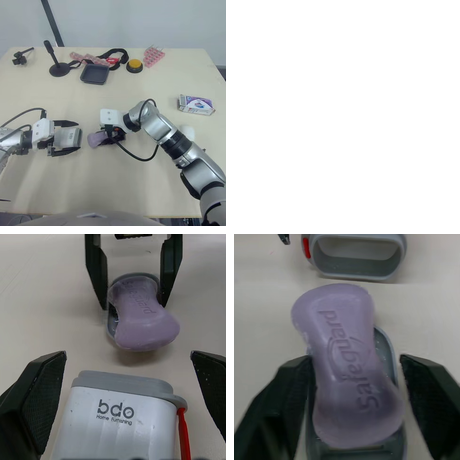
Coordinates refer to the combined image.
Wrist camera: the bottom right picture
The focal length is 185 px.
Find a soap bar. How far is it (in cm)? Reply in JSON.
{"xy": [343, 370], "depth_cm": 8.5}
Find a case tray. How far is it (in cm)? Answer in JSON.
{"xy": [388, 346], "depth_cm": 11.2}
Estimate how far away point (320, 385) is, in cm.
8.9
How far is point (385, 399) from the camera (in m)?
0.083
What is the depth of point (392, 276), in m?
0.147
